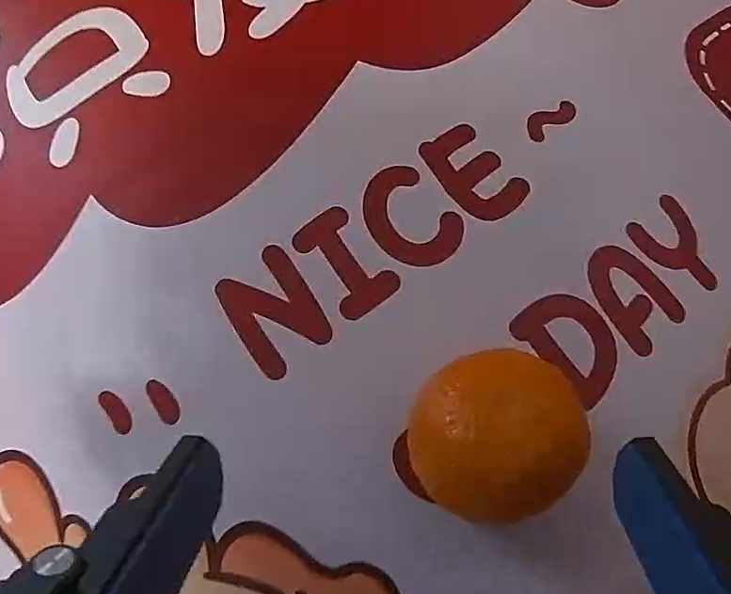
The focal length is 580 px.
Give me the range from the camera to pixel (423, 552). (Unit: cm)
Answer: around 13.4 cm
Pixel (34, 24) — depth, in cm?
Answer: around 19.4 cm
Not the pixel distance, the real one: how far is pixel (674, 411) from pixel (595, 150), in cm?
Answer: around 8.3 cm
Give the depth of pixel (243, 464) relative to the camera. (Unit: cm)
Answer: around 14.2 cm
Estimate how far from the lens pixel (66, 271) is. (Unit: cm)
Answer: around 16.0 cm
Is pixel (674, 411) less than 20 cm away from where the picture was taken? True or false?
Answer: true
